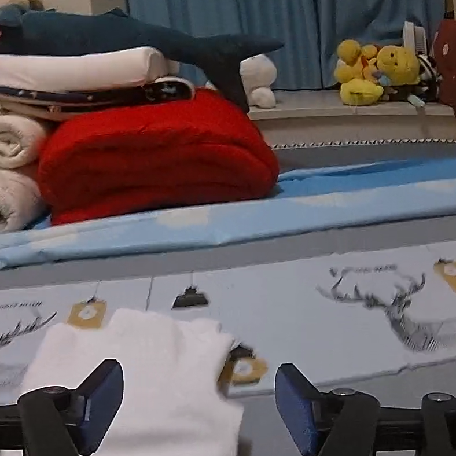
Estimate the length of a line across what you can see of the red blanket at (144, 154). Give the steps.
Real size ≈ 53.5 cm
Edges: (39, 168), (263, 139)
Apparent size = sqrt((263 - 39)^2 + (168 - 139)^2) = 226 px
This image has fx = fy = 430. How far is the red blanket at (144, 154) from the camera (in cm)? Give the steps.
Depth = focal length * real size / apparent size = 430 * 53.5 / 226 = 101.8 cm
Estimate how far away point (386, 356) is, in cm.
49.6
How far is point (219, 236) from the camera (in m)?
0.85
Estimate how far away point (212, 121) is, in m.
0.95
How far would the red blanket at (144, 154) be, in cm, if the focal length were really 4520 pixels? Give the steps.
Depth = focal length * real size / apparent size = 4520 * 53.5 / 226 = 1070.0 cm
